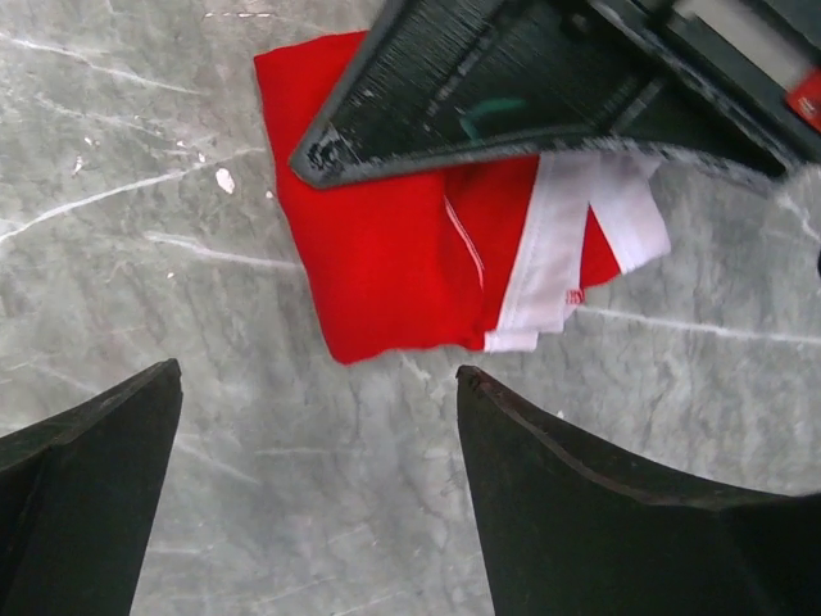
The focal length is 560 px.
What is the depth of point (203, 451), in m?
0.217
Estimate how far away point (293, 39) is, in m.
0.179
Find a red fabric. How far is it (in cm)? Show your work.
Position in the image: (403, 294)
Opposite edges: (285, 213), (537, 170)
Span in the image = √((537 − 285)² + (213 − 170)²) = 256 px
Physical span ≈ 8.5 cm
Depth = focal length × physical span / span in the image = 560 × 8.5 / 256 = 18.6 cm
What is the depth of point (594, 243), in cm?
20.1
